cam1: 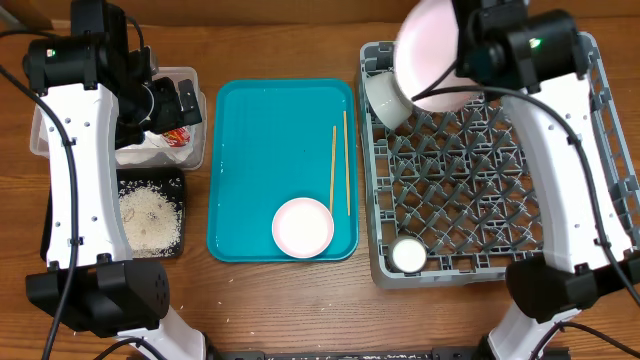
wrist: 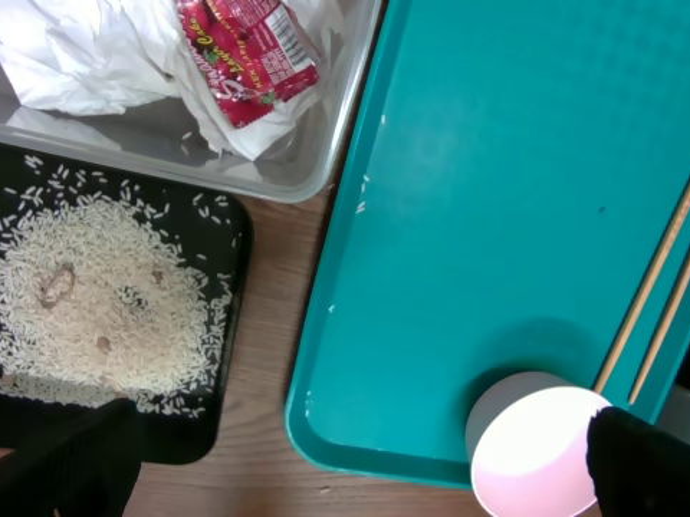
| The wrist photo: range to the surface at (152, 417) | 340 millimetres |
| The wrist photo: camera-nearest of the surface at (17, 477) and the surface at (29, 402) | the surface at (17, 477) |
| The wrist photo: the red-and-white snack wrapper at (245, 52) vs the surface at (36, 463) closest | the surface at (36, 463) |
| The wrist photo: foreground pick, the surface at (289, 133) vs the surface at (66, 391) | the surface at (289, 133) |
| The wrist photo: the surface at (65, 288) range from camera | 314 millimetres |
